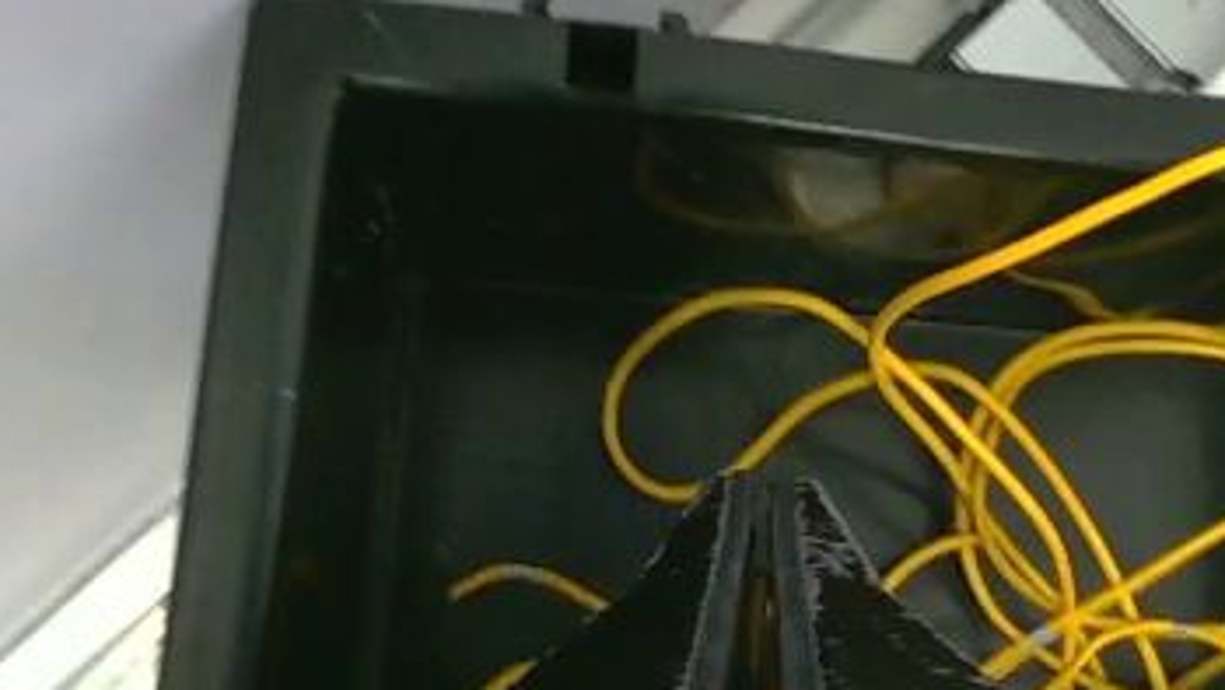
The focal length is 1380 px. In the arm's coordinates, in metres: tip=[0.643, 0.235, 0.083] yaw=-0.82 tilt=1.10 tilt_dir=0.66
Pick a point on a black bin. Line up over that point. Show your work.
Black bin: pixel (271, 359)
Where the gripper would land: (686, 545)
Gap right in the picture ≈ -0.048 m
Gap up in the picture ≈ 0.012 m
Picture right, in the arm's axes = (cos(yaw), sin(yaw)) = (cos(-0.82), sin(-0.82)) = (0.682, -0.731)
Picture up, in the arm's axes = (-sin(yaw), cos(yaw)) = (0.731, 0.682)
Move = gap right × picture right + gap up × picture up = -0.048 × (0.682, -0.731) + 0.012 × (0.731, 0.682) = (-0.024, 0.043) m
Goal = tip + move = (0.643, 0.235) + (-0.024, 0.043) = (0.619, 0.278) m
Distance to move = √((-0.024)² + 0.043²) = 0.049 m
Lined up before moving (within 0.02 m)? 0.049 ≥ 0.02, so no
